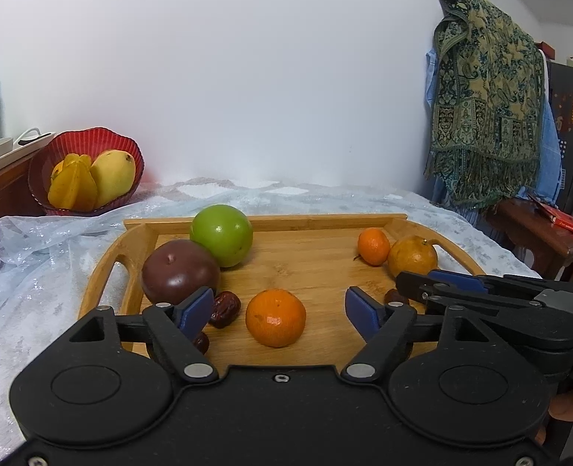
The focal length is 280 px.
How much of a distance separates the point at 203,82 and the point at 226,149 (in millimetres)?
155

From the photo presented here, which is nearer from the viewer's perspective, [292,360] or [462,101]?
[292,360]

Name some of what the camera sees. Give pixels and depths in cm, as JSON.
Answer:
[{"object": "wooden tray", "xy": [320, 264], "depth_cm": 28.6}, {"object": "tangerine", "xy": [275, 318], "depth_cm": 17.7}, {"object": "green fruit", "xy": [222, 235], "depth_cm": 23.7}, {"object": "purple fruit", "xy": [179, 272], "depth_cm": 19.0}, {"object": "red bowl", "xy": [87, 141], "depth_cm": 41.1}, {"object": "red date", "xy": [225, 309], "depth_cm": 19.6}]

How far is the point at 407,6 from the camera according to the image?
0.478m

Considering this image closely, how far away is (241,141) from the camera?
571mm

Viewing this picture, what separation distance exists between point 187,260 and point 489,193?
776mm

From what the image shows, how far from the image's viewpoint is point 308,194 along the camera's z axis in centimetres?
52.2

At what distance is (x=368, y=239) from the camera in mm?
282

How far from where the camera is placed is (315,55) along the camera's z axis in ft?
1.685

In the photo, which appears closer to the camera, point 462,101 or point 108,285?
point 108,285

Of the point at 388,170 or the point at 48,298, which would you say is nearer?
the point at 48,298

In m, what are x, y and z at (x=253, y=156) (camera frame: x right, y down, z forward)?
(-0.074, -0.170, 0.596)

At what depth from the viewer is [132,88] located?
449 mm

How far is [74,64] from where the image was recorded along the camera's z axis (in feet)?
1.220

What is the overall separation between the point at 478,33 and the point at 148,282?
886 millimetres

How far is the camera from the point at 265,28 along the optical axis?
46.0cm

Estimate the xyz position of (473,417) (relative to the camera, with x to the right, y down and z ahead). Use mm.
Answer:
(39, 39, 38)

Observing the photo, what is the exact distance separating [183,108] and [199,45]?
0.141 m
